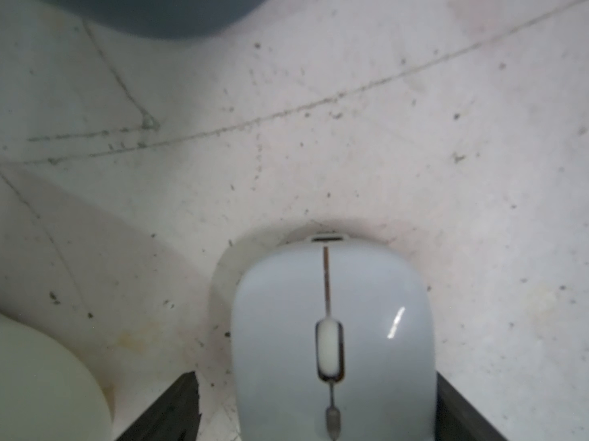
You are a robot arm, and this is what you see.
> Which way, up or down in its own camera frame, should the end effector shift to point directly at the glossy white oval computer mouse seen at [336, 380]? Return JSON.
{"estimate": "up"}
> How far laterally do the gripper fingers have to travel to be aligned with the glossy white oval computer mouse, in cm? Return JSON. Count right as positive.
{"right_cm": 0.7}
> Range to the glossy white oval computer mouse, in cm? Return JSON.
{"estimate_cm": 6.9}
